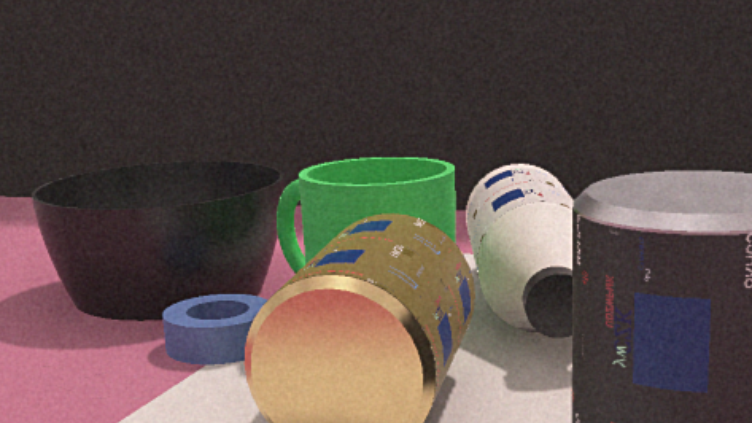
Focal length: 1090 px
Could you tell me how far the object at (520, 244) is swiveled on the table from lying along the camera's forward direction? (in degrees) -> 2
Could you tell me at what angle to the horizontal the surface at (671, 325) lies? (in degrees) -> 90
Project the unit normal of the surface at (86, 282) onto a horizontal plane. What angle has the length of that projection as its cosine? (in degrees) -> 18
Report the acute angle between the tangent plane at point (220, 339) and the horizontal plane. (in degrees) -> 90
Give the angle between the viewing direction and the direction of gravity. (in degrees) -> 78
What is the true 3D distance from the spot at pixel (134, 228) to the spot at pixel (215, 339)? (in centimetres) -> 8.7
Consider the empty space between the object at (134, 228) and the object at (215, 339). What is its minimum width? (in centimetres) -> 2.0
